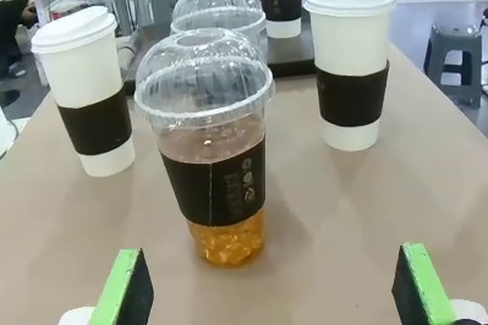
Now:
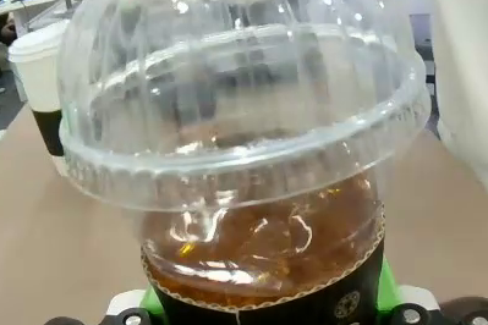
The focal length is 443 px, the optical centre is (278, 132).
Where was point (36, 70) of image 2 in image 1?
[60, 60]
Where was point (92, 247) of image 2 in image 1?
hidden
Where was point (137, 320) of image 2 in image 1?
on the gripper
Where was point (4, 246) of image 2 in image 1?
[28, 254]
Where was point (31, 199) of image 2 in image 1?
[56, 201]
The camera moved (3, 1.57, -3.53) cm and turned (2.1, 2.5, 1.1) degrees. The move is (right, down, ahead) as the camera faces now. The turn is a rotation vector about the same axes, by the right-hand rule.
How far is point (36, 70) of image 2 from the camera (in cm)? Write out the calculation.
Match in image 1: (60, 60)
Lens distortion: too large to triangulate
Estimated depth ≈ 40.1 cm
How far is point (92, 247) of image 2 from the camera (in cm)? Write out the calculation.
Match in image 1: hidden, so can't triangulate
Estimated depth ≈ 37.1 cm
